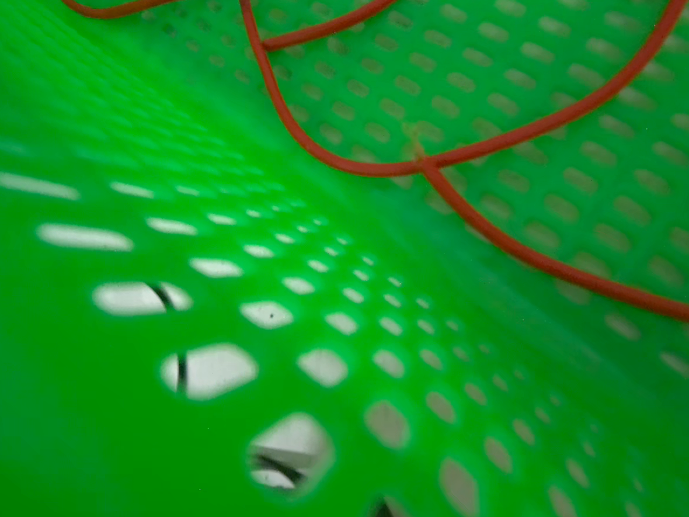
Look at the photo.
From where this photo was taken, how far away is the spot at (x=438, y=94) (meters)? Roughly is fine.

0.10m

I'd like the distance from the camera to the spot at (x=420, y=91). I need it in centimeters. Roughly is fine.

11cm

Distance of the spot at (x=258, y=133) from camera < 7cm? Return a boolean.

false

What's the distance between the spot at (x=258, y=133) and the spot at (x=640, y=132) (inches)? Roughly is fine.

4in

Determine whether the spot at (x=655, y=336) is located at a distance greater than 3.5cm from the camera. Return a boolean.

true

